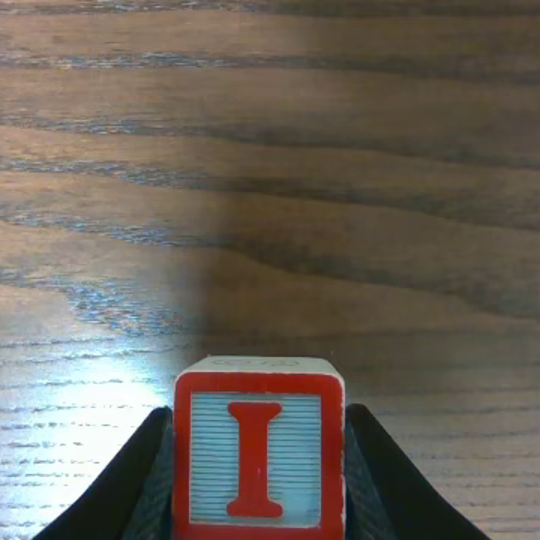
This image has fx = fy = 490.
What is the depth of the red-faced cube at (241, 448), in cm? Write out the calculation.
Real size: about 2.8 cm
Endpoints: (176, 448), (342, 448)
Size in pixels = 342 - 176 = 166 px
Distance = focal length * real size / size in pixels = 490 * 2.8 / 166 = 8.3 cm
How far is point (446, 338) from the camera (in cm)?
11.3
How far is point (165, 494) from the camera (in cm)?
8.3
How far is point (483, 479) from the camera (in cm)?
11.6
